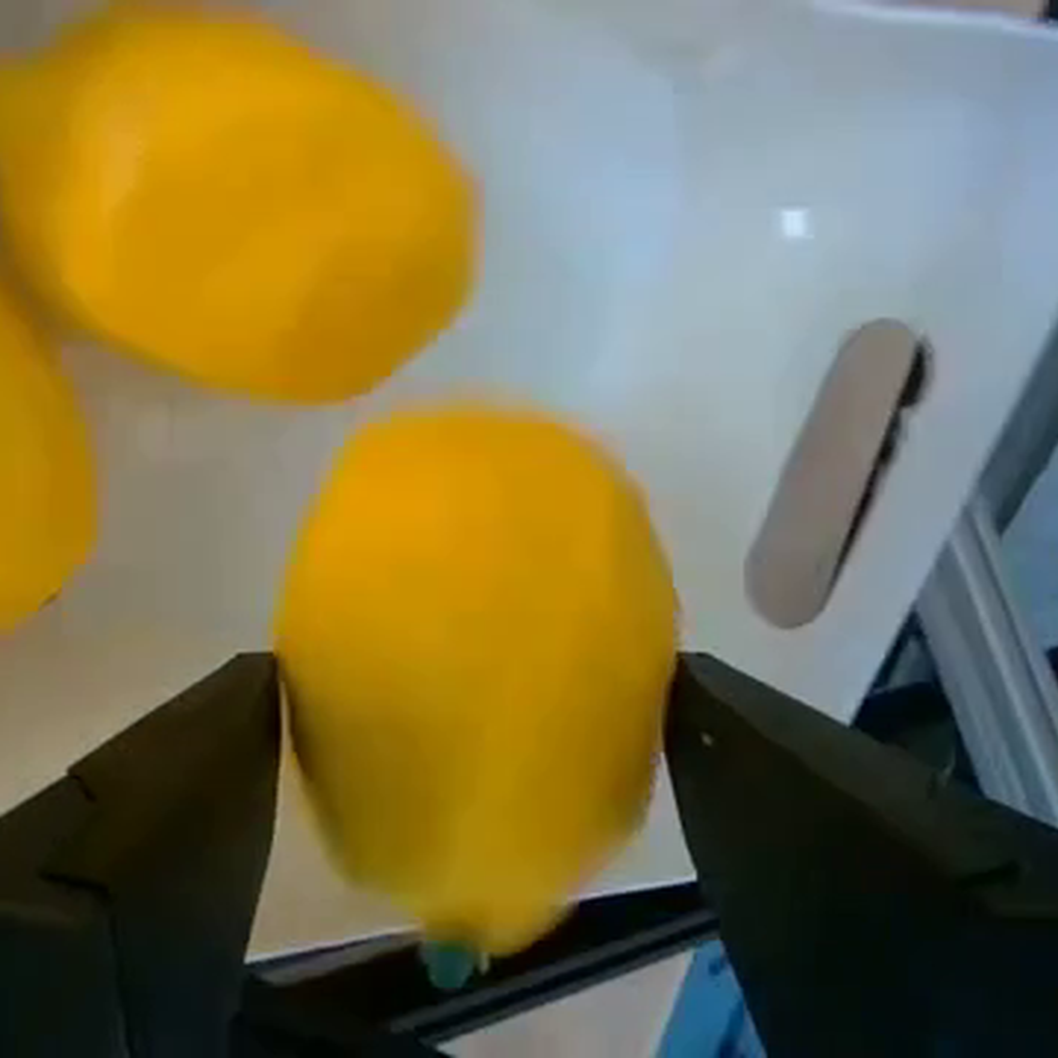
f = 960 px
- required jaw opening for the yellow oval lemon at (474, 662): 4 centimetres.
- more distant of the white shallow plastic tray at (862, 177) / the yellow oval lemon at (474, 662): The white shallow plastic tray.
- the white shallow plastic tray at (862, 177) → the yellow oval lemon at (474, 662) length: 10 centimetres.
